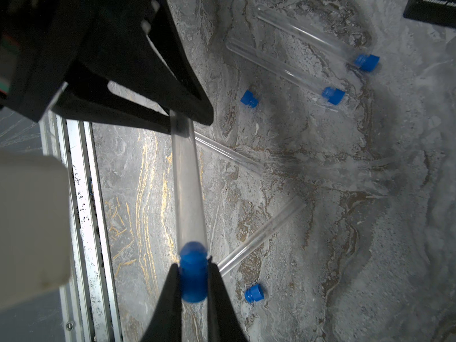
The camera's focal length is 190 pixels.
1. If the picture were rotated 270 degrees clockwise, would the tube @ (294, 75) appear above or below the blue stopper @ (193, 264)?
above
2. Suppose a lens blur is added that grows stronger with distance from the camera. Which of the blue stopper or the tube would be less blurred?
the blue stopper
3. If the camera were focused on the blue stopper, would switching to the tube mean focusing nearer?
no
